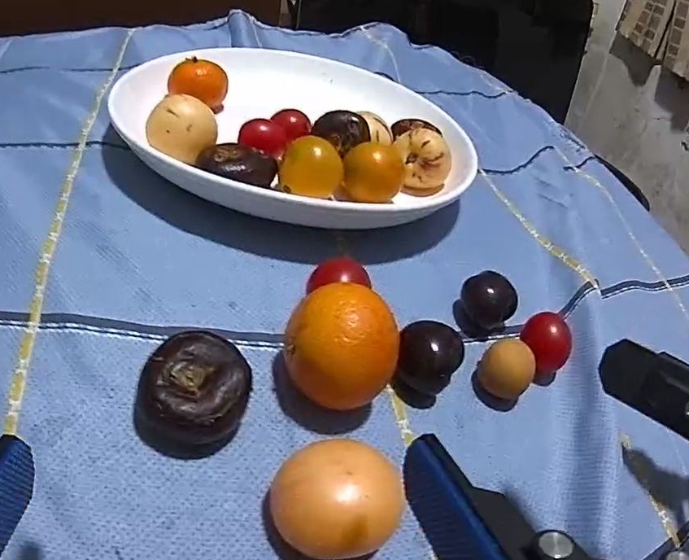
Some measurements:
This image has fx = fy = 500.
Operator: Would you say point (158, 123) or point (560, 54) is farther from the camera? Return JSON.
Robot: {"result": "point (560, 54)"}
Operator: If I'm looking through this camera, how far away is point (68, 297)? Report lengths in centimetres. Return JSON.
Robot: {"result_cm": 19.9}
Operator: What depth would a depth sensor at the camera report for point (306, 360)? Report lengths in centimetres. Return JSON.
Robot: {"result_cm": 17.5}
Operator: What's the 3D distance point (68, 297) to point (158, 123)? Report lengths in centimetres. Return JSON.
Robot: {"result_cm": 11.8}
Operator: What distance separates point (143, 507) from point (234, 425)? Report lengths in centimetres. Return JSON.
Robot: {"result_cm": 4.3}
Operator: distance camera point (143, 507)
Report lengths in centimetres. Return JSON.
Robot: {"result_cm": 14.6}
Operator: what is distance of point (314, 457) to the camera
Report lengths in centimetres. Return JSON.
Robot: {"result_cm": 14.7}
